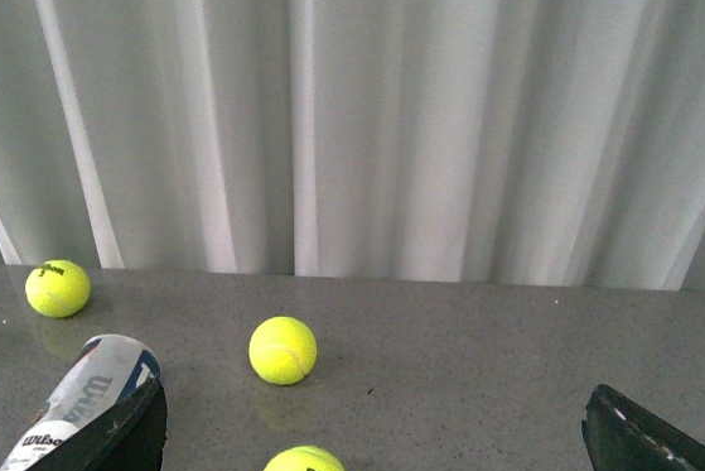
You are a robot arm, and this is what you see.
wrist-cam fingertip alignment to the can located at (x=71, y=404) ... Left 0.206 m, down 0.206 m
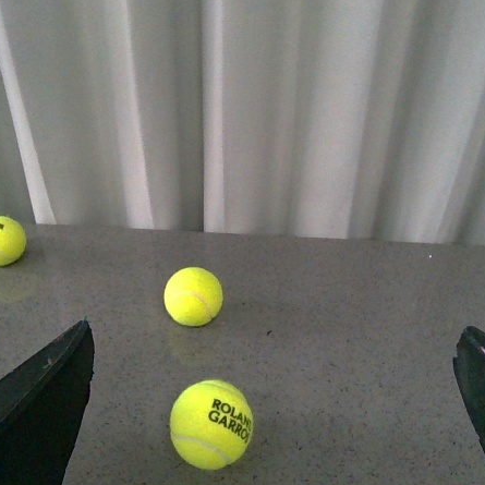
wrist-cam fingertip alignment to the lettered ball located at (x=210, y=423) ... Left 0.024 m, down 0.218 m
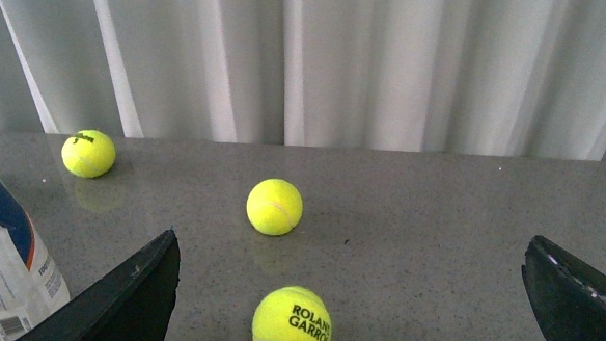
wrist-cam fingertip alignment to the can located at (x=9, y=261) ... Left 0.207 m, down 0.129 m
